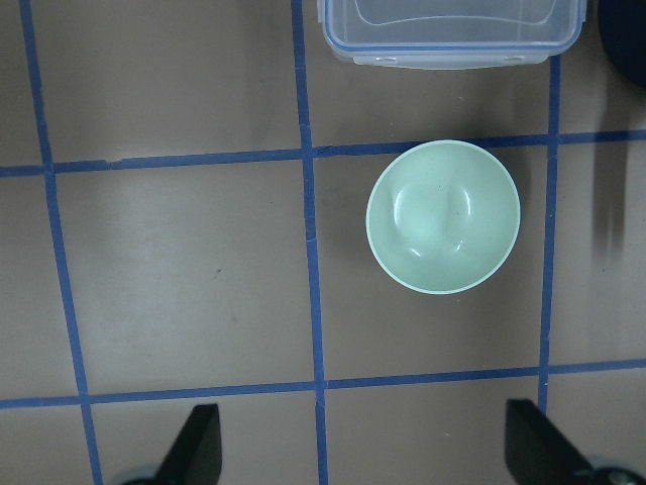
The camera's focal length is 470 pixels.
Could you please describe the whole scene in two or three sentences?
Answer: A pale green bowl sits on a grey-brown surface marked with a grid of blue lines. A clear plastic container with a blue rim is partly visible at the top, and part of a dark, rounded object shows in the top right corner. Two dark gripper fingers reach in from the bottom edge.
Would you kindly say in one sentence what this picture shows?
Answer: The picture shows a pale green bowl on a surface with a blue grid, with a clear plastic container behind it and two dark gripper fingers in the foreground.
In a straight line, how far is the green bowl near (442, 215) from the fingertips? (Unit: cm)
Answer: 33 cm
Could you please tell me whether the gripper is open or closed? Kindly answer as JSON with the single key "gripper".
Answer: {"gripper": "open"}
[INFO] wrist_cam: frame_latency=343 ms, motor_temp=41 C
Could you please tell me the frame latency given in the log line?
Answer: 343 ms
